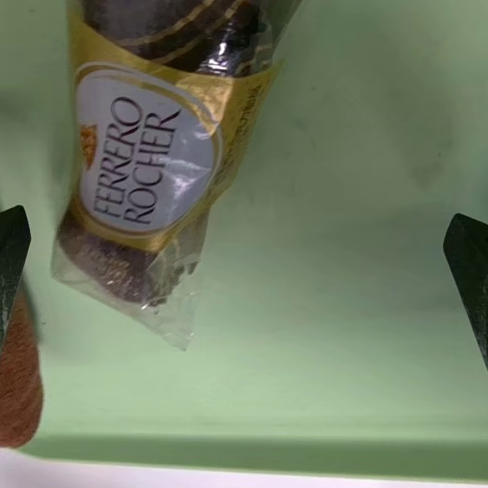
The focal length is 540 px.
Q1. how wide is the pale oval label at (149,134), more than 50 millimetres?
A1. no

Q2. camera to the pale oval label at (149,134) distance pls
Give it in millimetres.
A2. ~95 millimetres

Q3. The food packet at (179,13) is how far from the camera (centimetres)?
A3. ~8.0 centimetres

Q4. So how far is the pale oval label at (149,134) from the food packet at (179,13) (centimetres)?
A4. ~2.2 centimetres

